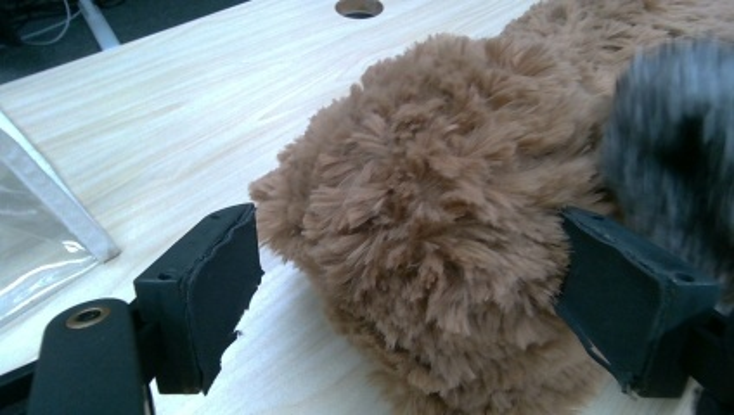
pixel [49, 61] depth	1393 millimeters
pixel [677, 298] to pixel [388, 54] straight line	312 millimeters
pixel [677, 298] or pixel [360, 59] in front	pixel [677, 298]
pixel [156, 106] vs pixel [641, 132] nearer	pixel [641, 132]
